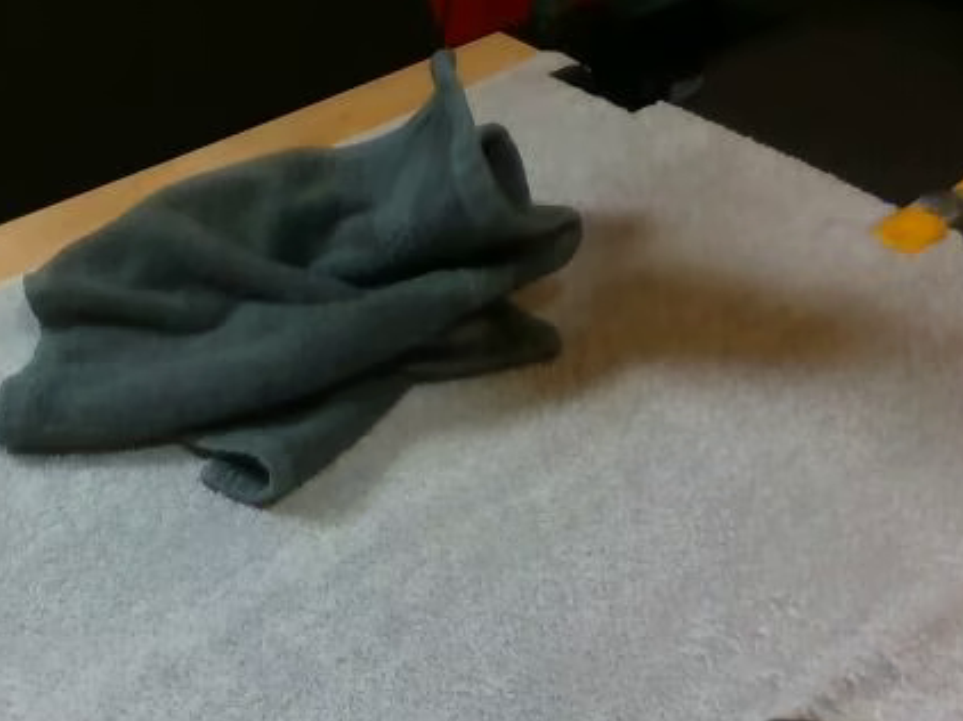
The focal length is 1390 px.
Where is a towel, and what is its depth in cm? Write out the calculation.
Location: (300, 302)
Edge pixels: (9, 452), (529, 186)
Span in the image = √((529 − 9)² + (452 − 186)²) = 584 px
True span ≈ 28.7 cm
Depth = focal length × true span / span in the image = 1390 × 28.7 / 584 = 68.3 cm
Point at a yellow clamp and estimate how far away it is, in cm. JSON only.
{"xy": [955, 204], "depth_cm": 73.0}
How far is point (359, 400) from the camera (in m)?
0.62
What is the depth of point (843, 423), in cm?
61.0
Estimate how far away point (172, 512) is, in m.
0.58
